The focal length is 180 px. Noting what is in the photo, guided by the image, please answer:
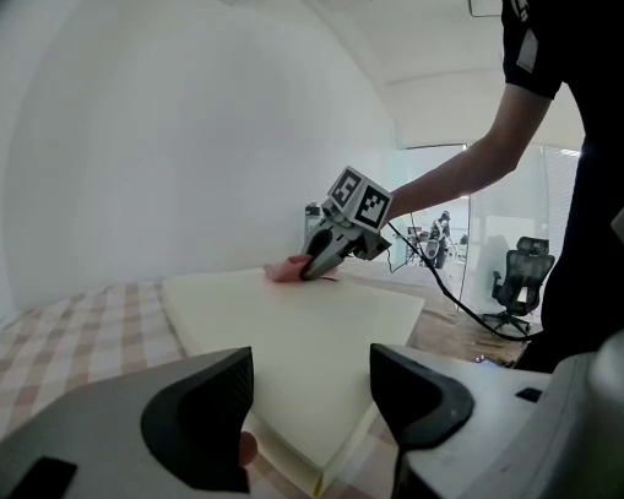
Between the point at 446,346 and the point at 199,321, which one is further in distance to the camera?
the point at 446,346

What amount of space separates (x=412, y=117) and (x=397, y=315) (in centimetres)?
296.3

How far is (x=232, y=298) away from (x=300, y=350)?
117 millimetres

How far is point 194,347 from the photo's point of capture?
0.403 feet

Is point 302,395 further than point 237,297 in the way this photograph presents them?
No

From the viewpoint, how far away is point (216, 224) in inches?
21.62

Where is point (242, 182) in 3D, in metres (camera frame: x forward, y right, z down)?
(0.598, -0.240, -0.233)

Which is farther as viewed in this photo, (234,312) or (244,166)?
(244,166)

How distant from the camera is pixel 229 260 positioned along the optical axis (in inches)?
23.61

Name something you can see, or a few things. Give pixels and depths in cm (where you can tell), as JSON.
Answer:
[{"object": "cloth", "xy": [286, 270], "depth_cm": 30.0}, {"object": "office chair", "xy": [519, 286]}]

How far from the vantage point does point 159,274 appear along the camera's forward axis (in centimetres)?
43.0

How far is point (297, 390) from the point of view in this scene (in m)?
0.101

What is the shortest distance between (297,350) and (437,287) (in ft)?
1.743

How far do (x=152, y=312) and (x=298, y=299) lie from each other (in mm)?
278

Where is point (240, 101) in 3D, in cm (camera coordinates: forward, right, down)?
(53.1, -25.0, -52.4)

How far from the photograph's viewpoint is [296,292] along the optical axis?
24.6 centimetres

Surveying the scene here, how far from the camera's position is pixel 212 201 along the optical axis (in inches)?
20.85

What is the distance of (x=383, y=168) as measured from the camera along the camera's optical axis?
158.2 centimetres
